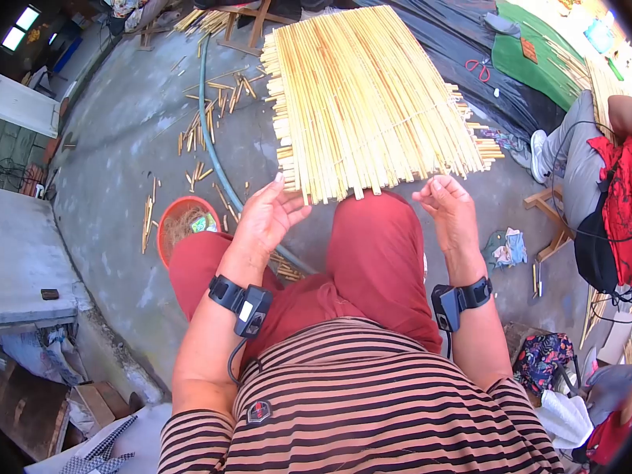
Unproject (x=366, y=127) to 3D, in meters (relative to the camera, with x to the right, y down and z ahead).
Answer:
(0.092, -0.198, 0.404)

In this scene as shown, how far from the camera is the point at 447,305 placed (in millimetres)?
276

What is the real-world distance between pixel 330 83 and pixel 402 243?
357 millimetres

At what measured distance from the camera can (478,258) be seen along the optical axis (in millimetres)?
279

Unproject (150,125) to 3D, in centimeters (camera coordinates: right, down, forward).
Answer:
(-80.3, -54.2, 88.7)

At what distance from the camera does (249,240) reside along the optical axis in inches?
12.71

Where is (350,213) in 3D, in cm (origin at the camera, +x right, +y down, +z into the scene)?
(5.2, -3.6, 36.7)

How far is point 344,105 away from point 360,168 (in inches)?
5.89

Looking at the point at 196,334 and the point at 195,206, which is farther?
the point at 195,206

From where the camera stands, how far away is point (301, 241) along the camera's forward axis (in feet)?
2.469

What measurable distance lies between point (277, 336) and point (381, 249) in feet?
0.725

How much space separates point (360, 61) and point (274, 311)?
1.878 feet

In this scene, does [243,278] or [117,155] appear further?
[117,155]

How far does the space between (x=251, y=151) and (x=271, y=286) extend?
1.753ft

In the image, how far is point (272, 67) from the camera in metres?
0.491

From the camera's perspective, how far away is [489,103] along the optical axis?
68.4 cm

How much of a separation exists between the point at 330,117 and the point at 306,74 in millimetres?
151

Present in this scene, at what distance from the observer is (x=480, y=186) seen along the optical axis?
696mm

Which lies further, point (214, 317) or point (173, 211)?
point (173, 211)

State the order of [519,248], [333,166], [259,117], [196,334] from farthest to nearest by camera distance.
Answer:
[259,117], [519,248], [333,166], [196,334]

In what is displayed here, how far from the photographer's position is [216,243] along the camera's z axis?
36.3 cm

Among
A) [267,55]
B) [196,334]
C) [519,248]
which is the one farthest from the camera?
[519,248]

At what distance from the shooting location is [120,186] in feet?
2.914
